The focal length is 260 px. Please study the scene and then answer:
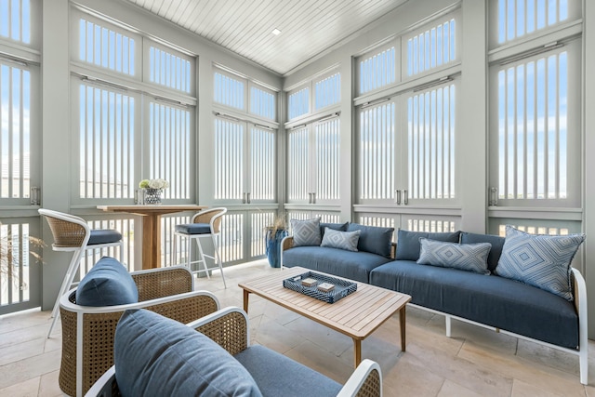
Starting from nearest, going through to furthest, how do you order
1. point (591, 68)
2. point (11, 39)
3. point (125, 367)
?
point (125, 367), point (591, 68), point (11, 39)

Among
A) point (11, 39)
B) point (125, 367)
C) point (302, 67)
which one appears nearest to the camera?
point (125, 367)

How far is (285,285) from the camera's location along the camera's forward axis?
7.18 feet

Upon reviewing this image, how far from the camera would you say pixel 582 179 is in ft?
7.47

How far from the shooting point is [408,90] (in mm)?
3461

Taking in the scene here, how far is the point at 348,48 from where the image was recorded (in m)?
4.05

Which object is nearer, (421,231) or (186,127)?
(421,231)

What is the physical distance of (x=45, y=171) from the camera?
2760 millimetres

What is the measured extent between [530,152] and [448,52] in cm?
148

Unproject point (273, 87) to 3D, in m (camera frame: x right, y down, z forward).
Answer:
(-0.46, -2.15, 5.06)

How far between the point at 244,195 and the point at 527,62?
4066mm

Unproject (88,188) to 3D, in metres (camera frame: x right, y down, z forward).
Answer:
(-2.50, -0.12, 3.12)

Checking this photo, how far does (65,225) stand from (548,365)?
13.2 feet

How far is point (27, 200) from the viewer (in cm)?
276

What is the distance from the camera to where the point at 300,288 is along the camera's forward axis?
2.08m

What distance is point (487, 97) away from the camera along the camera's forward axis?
2801mm

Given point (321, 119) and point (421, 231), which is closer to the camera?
point (421, 231)

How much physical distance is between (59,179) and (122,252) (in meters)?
1.07

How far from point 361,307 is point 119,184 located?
128 inches

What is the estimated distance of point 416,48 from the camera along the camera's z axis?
3.39m

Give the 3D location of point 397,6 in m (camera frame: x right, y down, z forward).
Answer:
(1.28, -2.46, 3.34)

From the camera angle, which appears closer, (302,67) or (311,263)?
(311,263)

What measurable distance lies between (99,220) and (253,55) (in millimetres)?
3390
